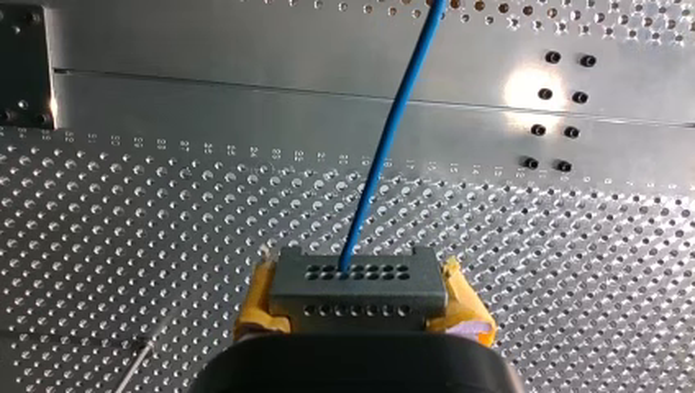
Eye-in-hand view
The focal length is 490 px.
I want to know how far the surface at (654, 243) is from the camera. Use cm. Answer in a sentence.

In this image, the depth of the surface at (654, 243) is roughly 46.7 centimetres.

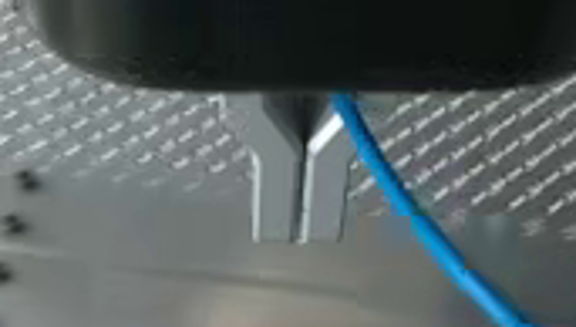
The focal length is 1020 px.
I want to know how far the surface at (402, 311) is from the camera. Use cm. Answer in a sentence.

In this image, the depth of the surface at (402, 311) is roughly 50.0 centimetres.

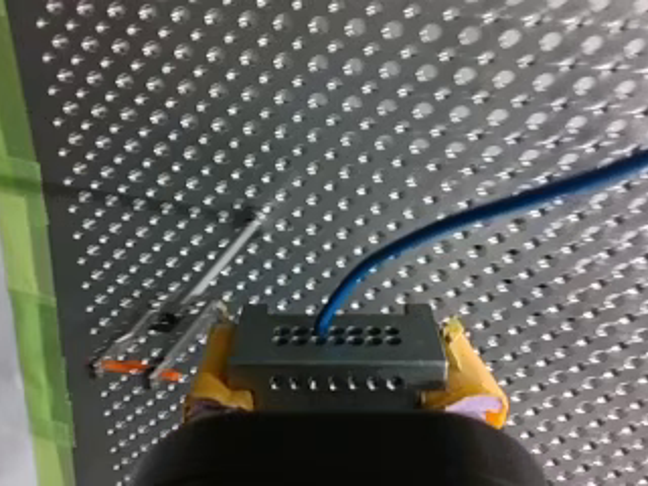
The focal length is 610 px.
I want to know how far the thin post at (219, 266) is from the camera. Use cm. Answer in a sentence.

In this image, the depth of the thin post at (219, 266) is roughly 33.0 centimetres.

